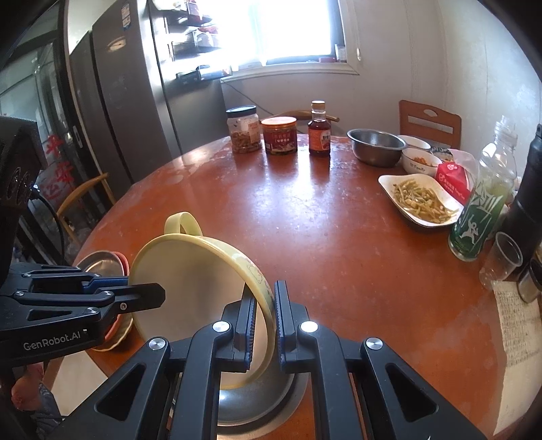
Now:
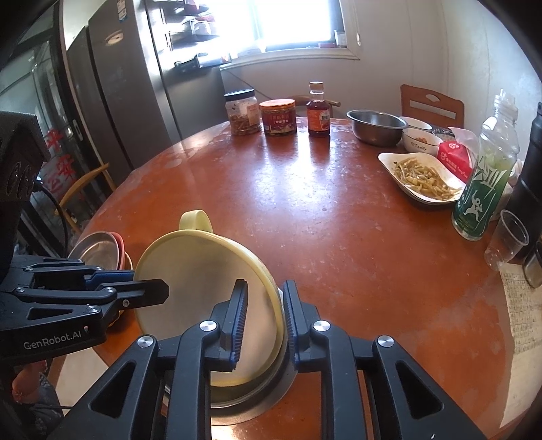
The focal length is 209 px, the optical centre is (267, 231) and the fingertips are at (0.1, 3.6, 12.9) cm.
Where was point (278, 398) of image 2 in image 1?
[286, 417]
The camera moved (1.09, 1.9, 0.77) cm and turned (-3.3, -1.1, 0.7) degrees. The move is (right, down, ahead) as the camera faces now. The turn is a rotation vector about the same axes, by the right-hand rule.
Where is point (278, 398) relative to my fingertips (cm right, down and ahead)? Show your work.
In image 1: (286, 417)
Lens distortion: too large to triangulate
Depth by eye ≈ 11.1 cm
Right of the camera ≈ 0.8 cm
Down from the camera ≈ 11.6 cm
From the fingertips = (right, down, depth) - fingertips = (0.8, 11.6, 11.1) - (0.1, 3.6, 12.9) = (0.7, 8.0, -1.8) cm
If I closed now, would that point be between the fingertips? no
